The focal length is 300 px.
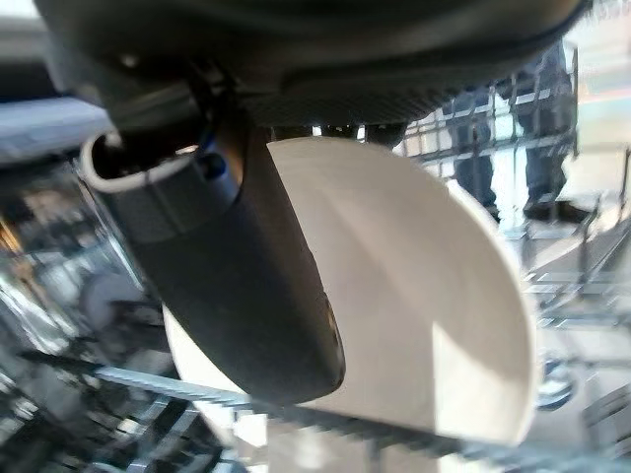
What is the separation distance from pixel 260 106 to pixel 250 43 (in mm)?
20

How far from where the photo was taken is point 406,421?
14.2 centimetres

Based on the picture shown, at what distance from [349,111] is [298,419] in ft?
0.53

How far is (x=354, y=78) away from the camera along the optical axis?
5.6 cm

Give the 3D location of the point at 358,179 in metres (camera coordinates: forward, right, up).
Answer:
(0.124, 0.018, 0.028)

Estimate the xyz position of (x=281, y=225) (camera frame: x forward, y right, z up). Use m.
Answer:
(0.065, -0.007, 0.005)

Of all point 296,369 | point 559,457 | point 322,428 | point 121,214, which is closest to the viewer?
point 121,214

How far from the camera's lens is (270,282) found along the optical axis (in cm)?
6.5

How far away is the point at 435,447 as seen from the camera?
135mm

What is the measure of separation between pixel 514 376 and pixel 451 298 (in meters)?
0.04

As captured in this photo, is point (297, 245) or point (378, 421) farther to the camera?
point (378, 421)

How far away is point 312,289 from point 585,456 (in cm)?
12.7

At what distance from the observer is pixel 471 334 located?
12.9 centimetres

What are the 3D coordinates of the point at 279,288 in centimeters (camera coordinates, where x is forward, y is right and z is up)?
(6.7, -0.8, -0.9)

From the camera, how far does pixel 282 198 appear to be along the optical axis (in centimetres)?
6.6

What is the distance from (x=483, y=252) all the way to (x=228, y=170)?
0.353 ft

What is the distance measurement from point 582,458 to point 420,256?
9.5cm

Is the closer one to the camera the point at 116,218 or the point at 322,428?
the point at 116,218

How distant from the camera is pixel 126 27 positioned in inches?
1.65

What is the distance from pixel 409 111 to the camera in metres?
0.07

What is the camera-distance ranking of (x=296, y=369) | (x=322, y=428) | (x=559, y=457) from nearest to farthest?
(x=296, y=369) < (x=559, y=457) < (x=322, y=428)

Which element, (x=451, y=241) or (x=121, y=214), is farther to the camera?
(x=451, y=241)

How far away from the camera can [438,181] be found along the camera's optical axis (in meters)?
0.12
